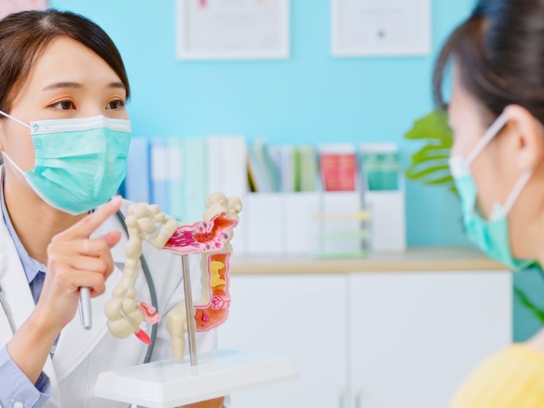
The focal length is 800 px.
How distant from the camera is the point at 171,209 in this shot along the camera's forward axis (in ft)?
8.20

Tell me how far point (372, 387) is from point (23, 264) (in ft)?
3.94

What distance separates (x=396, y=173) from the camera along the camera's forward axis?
256 centimetres

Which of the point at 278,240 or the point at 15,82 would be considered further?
the point at 278,240

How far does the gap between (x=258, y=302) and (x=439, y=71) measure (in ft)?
4.66

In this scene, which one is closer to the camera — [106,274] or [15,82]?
[106,274]

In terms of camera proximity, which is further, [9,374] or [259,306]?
[259,306]

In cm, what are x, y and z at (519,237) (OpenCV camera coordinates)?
(28, 4, 90)

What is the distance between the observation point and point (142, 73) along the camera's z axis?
2.69m

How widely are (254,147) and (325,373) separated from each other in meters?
0.74

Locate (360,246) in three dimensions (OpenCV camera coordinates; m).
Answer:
(0.27, 0.13, 2.45)

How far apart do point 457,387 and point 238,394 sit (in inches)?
24.3

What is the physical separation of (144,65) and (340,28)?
67 cm

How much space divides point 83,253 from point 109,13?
5.91 feet

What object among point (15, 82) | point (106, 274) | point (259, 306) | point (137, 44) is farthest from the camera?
point (137, 44)

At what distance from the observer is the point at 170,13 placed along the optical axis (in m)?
2.69

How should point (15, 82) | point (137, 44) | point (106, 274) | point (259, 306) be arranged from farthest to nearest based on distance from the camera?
point (137, 44), point (259, 306), point (15, 82), point (106, 274)

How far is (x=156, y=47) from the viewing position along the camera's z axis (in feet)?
8.82

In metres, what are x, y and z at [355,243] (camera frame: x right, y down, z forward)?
(0.25, 0.12, 2.42)

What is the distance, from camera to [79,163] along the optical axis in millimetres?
1340

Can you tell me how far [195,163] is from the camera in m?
2.49

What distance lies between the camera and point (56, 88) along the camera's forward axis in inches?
51.1

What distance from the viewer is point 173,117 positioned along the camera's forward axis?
2.70 m
